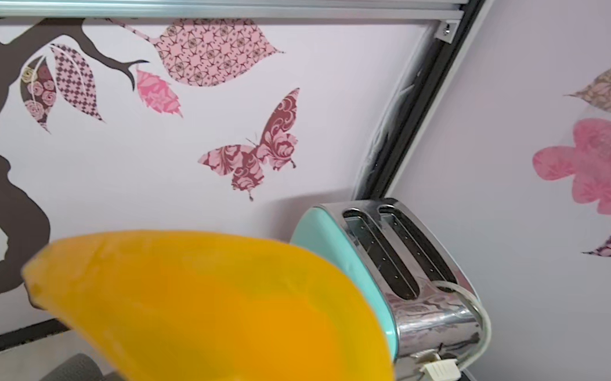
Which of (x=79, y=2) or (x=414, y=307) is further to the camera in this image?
(x=414, y=307)

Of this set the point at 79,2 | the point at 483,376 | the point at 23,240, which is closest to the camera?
the point at 79,2

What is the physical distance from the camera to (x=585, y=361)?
0.59 meters

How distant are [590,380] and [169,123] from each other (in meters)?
0.66

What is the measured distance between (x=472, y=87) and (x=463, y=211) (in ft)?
0.60

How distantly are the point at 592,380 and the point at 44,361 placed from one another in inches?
29.49

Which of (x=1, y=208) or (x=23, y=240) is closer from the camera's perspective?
(x=1, y=208)

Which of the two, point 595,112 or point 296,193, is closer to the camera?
point 595,112

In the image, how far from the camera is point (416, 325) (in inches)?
18.48

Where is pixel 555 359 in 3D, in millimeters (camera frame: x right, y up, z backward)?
(359, -238, -620)

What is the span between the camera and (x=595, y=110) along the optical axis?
556mm

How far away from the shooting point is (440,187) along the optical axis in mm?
731

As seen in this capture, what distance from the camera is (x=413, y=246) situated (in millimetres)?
554

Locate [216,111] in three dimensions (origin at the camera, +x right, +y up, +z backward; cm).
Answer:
(-12.3, 9.7, -52.0)

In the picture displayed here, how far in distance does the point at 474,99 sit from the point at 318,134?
23.7 centimetres

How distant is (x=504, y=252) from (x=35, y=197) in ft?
2.22

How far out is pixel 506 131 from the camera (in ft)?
2.09

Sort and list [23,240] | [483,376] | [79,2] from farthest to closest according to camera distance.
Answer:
[483,376], [23,240], [79,2]

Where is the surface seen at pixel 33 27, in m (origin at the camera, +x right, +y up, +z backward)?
(-0.251, 0.141, -0.337)

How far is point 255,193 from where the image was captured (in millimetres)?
663

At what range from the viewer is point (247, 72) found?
51.4cm

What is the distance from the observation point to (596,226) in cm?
56.7

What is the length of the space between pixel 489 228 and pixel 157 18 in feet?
1.85
